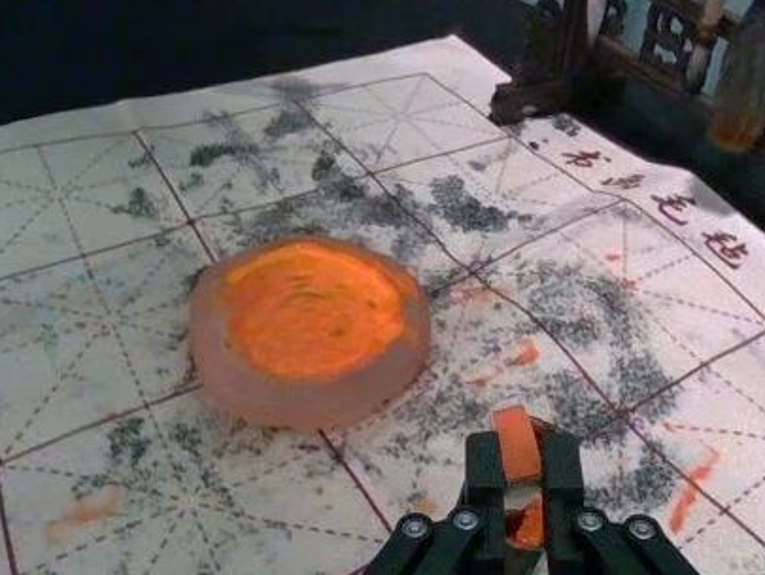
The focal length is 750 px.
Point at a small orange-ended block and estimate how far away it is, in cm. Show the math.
Location: (518, 441)
Endpoints: (511, 409), (526, 481)
Size in pixels = √((526 − 511)² + (481 − 409)²) = 74 px
Real size ≈ 1.5 cm
Distance = focal length × real size ÷ size in pixels = 750 × 1.5 ÷ 74 = 15.2 cm
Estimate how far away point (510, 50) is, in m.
0.57
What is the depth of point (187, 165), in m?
0.40
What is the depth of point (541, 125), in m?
0.47
